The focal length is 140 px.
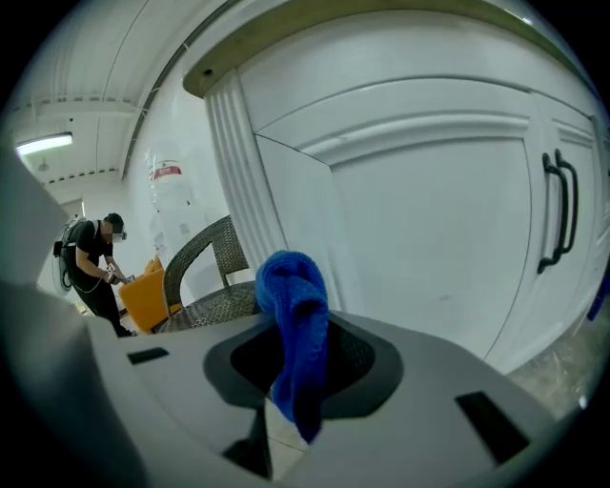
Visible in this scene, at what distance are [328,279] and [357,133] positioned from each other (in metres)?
0.111

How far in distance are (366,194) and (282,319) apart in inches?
3.75

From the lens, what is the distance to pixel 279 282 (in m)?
0.083

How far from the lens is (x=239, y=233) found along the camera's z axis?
0.132 meters

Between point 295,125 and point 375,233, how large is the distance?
0.097 m

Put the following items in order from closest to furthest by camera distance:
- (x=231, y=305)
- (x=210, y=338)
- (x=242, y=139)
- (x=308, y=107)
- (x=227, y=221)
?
(x=210, y=338) → (x=308, y=107) → (x=242, y=139) → (x=231, y=305) → (x=227, y=221)

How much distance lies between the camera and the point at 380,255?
101mm

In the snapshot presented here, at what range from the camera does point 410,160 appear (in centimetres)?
7.5

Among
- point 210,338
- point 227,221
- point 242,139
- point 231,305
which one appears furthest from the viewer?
point 227,221

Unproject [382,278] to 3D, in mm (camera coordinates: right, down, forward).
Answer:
(61, 31, 106)

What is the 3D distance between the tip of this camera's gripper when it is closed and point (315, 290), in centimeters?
3.5

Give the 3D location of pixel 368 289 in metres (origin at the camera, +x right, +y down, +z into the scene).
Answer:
(0.052, 0.041, 0.112)

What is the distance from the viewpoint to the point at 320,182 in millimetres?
97

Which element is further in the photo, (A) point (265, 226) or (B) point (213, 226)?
(B) point (213, 226)

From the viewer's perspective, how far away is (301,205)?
10.5 centimetres

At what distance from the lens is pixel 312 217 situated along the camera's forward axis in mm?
106

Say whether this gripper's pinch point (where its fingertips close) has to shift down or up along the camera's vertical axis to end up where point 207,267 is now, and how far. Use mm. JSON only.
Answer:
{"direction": "down", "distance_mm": 107}

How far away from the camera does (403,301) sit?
0.106 metres

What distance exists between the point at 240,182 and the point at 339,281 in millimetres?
120

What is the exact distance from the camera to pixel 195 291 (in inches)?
25.74

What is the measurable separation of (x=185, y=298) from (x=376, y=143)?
0.954 metres

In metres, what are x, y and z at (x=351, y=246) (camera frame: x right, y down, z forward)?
(0.033, 0.005, 0.105)

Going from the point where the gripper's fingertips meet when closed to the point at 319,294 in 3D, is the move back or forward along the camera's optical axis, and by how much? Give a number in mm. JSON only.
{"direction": "back", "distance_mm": 24}

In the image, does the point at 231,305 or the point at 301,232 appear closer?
the point at 301,232

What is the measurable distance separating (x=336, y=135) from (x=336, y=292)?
120 millimetres

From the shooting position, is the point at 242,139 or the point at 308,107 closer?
the point at 308,107

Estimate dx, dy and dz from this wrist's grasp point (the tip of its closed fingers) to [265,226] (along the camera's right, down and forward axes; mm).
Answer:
(-28, -65, 13)
